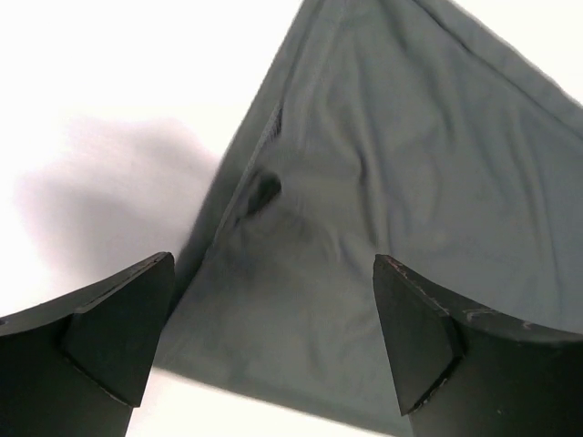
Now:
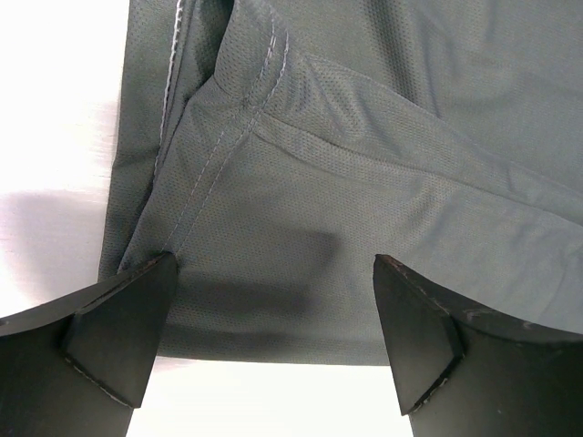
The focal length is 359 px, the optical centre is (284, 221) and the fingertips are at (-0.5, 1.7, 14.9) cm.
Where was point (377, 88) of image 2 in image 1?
[353, 238]
